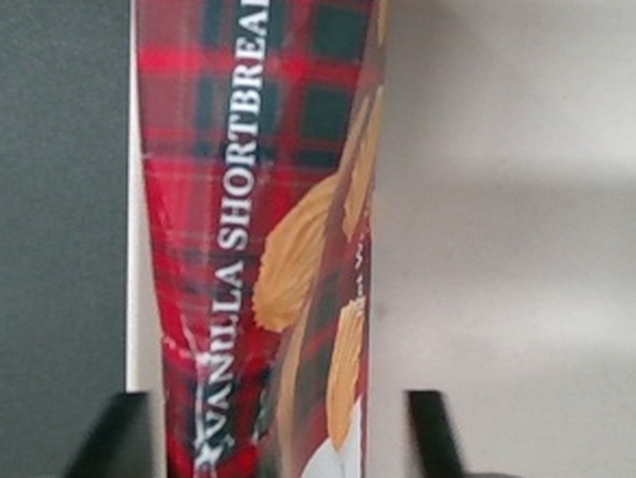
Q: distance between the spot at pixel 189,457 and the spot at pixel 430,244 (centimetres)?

About 11.9cm

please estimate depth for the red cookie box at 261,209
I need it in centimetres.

About 12.8cm

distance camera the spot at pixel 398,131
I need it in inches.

About 9.0in

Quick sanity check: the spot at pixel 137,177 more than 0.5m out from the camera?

No

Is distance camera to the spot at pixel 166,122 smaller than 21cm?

Yes

